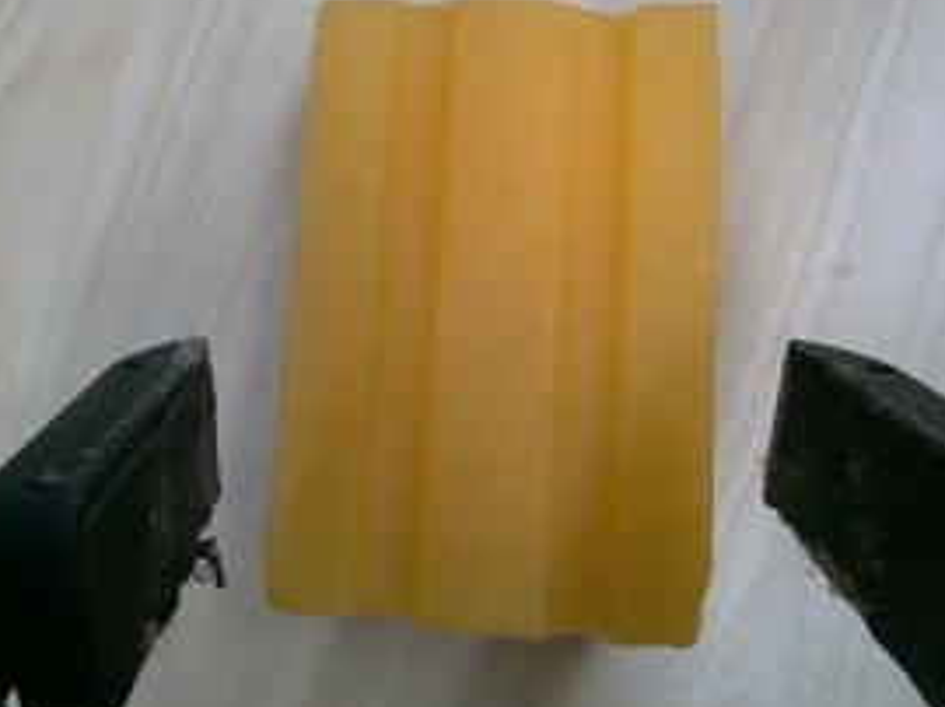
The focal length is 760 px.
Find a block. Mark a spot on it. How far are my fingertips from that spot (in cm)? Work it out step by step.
Where the fingertips would meet: pixel (492, 386), depth ≈ 11.4 cm
Block: pixel (498, 320), depth ≈ 12.2 cm
Forward = object depth − fingertip depth = 12.2 − 11.4 = 0.8 cm
Right of the fingertips ≈ 0.2 cm
Down from the fingertips ≈ -1.0 cm
Distance = √(forward² + right² + down²) = √(0.8² + 0.2² + (-1.0)²) = 1.3 cm
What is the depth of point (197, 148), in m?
0.166
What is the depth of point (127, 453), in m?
0.072
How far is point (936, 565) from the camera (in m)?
0.071
